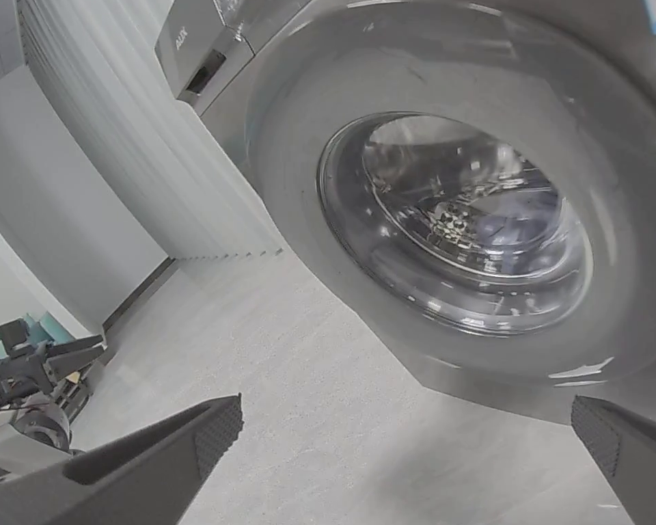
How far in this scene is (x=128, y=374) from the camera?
88.46 inches

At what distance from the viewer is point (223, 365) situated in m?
1.52

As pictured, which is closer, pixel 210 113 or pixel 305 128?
pixel 305 128

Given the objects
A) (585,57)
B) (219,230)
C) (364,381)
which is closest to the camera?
(585,57)

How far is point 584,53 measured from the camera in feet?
0.46

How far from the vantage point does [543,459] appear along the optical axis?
1.674 ft

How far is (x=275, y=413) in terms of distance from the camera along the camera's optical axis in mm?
1076

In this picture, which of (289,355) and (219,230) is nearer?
(289,355)

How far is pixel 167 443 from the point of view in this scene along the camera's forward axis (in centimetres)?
8.1

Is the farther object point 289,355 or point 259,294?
point 259,294

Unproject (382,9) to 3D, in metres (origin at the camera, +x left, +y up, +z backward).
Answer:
(-0.030, 0.167, -0.198)

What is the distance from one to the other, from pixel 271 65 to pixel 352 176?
0.535 feet

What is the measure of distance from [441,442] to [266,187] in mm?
600

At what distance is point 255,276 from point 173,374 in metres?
0.69

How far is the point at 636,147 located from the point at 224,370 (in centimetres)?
155.2

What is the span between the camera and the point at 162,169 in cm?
223.4

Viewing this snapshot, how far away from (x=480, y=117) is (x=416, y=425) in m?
0.70

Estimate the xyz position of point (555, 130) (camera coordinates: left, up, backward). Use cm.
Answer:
(-14.8, 8.6, -19.1)

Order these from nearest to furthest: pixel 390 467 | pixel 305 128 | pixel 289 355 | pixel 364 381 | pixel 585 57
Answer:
pixel 585 57 < pixel 305 128 < pixel 390 467 < pixel 364 381 < pixel 289 355

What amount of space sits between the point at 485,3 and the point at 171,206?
2.86m

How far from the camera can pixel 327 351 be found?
3.755ft

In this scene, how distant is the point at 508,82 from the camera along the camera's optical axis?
0.19 metres

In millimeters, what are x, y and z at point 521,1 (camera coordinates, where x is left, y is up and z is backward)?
(-100, 142, -141)
